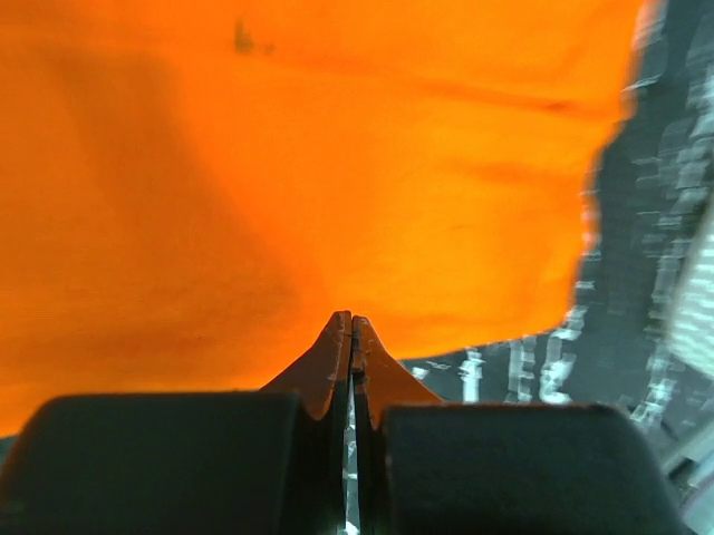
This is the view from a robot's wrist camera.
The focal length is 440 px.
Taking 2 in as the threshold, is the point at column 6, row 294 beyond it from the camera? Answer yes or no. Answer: Yes.
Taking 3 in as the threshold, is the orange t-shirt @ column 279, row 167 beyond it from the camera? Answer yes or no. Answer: Yes.
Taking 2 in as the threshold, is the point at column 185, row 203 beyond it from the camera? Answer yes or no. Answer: Yes.
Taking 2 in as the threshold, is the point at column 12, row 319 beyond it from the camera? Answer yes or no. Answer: Yes.
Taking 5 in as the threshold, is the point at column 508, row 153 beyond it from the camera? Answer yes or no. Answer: Yes.
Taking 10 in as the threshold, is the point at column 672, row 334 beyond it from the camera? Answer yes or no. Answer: Yes.
